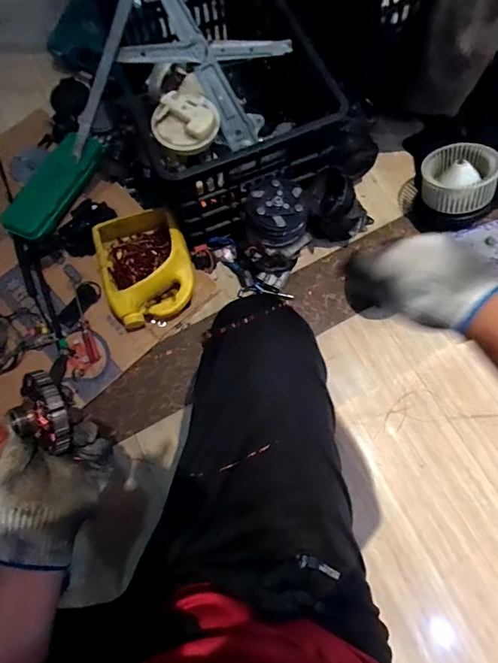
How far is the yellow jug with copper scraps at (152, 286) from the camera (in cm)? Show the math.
Endpoints: (128, 215), (161, 320)
Actual size ≈ 23.6 cm
Size in the image = √((161 − 128)² + (320 − 215)²) = 110 px
Focal length ≈ 430 px
Depth = focal length × actual size ÷ size in the image = 430 × 23.6 ÷ 110 = 92.3 cm
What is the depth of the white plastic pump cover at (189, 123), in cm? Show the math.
Endpoints: (150, 122), (220, 122)
Actual size ≈ 13.0 cm
Size in the image = 220 − 150 = 70 px
Depth = focal length × actual size ÷ size in the image = 430 × 13.0 ÷ 70 = 79.9 cm
